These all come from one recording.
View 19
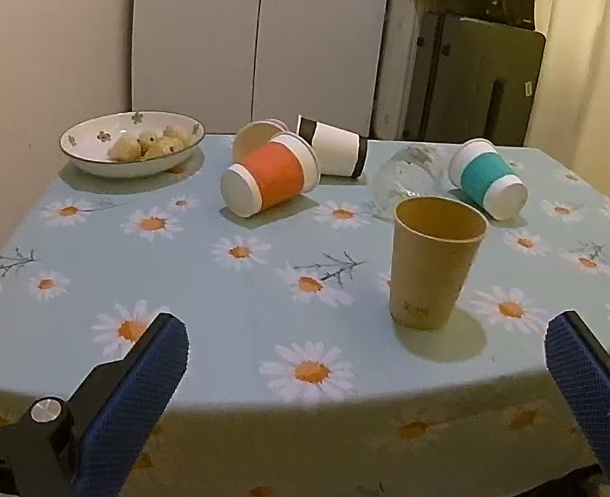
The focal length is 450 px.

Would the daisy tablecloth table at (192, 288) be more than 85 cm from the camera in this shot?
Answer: Nope.
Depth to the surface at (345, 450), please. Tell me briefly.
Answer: The surface at (345, 450) is at a depth of 29.8 cm.
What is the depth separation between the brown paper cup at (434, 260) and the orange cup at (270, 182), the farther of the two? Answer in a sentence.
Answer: Relative to the camera, the orange cup at (270, 182) is deeper than the brown paper cup at (434, 260) by 15.4 cm.
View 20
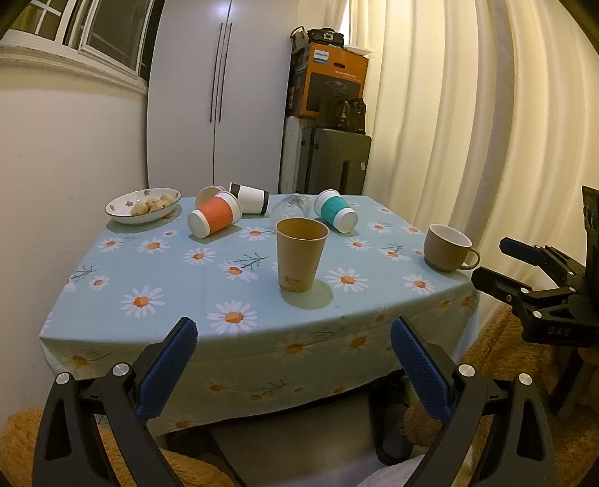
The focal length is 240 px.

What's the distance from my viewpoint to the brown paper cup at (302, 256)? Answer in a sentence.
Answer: The z-distance from the camera to the brown paper cup at (302, 256) is 29.8 cm.
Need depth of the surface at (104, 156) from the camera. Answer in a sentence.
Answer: In this image, the depth of the surface at (104, 156) is roughly 78.6 cm.
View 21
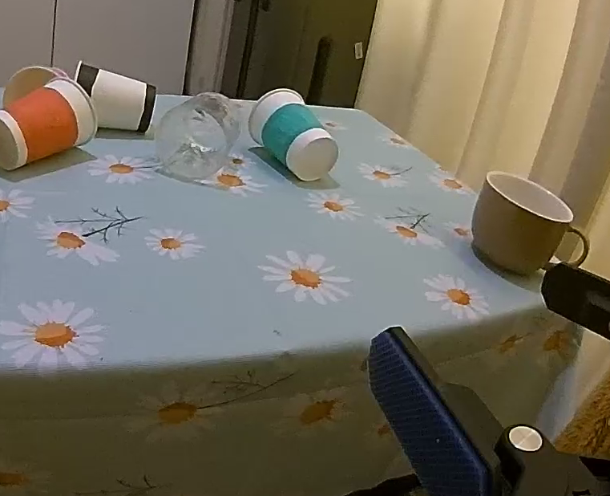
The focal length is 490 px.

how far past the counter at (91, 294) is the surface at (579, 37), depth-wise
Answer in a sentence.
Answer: The depth of the surface at (579, 37) minus the depth of the counter at (91, 294) comes out to 55.1 cm.
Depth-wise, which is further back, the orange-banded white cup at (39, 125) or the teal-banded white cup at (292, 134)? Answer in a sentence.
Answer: Of the orange-banded white cup at (39, 125) and the teal-banded white cup at (292, 134), the one with the larger depth is the teal-banded white cup.
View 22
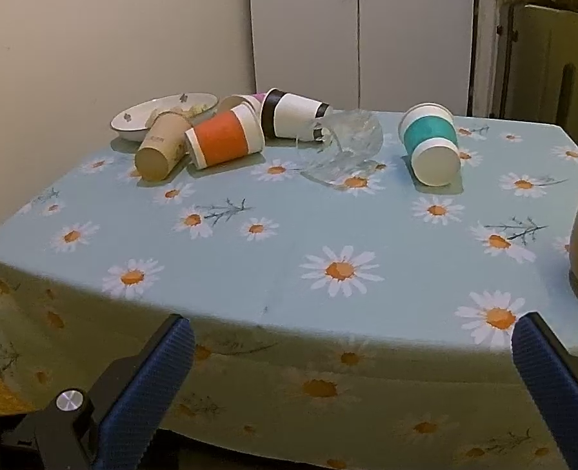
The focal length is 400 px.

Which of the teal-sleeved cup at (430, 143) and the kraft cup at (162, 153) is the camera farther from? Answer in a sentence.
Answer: In terms of distance to the camera, between the teal-sleeved cup at (430, 143) and the kraft cup at (162, 153) the larger belongs to the kraft cup.
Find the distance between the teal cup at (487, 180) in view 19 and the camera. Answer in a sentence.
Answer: The depth of the teal cup at (487, 180) in view 19 is 48.6 cm.
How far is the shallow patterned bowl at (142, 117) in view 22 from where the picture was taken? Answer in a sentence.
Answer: Measured from the camera, the shallow patterned bowl at (142, 117) in view 22 is 71.4 cm away.
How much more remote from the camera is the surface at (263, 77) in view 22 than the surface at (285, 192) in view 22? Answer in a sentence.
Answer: Depth-wise, the surface at (263, 77) in view 22 exceeds the surface at (285, 192) in view 22 by 135.9 cm.
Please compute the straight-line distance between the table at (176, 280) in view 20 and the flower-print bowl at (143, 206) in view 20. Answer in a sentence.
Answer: The flower-print bowl at (143, 206) in view 20 lies at a distance from the table at (176, 280) in view 20 of about 27.6 cm.
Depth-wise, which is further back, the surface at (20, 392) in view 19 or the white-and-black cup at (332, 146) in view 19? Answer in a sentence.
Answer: Of the pair the surface at (20, 392) in view 19 and the white-and-black cup at (332, 146) in view 19, the one farther out is the white-and-black cup at (332, 146) in view 19.
